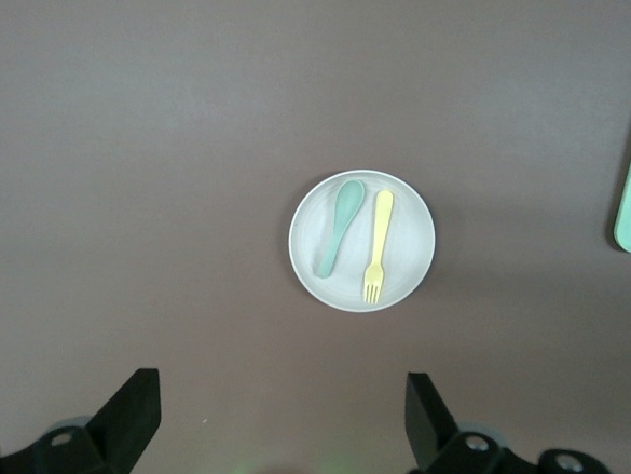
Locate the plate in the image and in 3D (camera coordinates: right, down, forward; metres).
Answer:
[413,239], at (0.138, 0.003, 0.590)

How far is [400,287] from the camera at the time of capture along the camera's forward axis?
59.9 centimetres

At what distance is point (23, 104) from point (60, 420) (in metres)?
0.480

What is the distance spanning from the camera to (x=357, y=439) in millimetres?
660

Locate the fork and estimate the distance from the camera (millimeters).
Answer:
(375,243), 588 millimeters

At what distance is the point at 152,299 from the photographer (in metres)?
0.610

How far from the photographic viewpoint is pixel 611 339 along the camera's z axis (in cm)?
62.6

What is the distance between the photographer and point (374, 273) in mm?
596

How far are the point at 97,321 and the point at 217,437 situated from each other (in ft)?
0.855

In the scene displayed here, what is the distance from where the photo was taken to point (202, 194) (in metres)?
0.579

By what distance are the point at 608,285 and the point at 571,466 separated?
0.632 meters

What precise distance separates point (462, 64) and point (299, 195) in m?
0.275

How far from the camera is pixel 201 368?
0.634 m

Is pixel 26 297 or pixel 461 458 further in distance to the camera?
pixel 26 297

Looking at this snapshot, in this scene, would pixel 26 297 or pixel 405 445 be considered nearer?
pixel 26 297

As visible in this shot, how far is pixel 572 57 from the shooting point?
0.545 meters

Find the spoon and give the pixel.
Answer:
(342, 229)

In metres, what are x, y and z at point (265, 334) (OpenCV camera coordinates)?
(-0.074, 0.145, 0.623)

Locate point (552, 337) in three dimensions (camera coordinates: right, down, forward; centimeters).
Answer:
(35.5, 15.0, 62.5)

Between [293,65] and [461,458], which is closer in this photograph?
[461,458]
